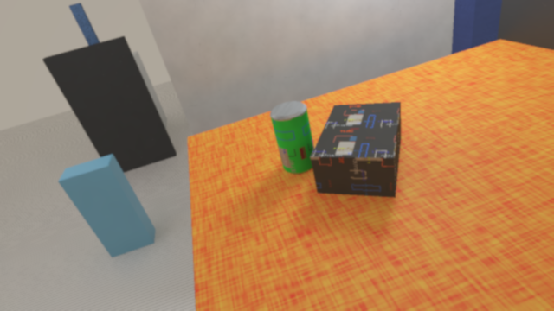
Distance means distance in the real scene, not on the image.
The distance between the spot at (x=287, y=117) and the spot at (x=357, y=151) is 5.0 inches.
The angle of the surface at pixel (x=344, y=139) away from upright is 90°.
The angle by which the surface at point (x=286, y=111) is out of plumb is 89°.
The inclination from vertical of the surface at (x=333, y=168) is 0°.
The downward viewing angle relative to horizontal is 31°.
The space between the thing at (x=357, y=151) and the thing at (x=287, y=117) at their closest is 0.9 inches.
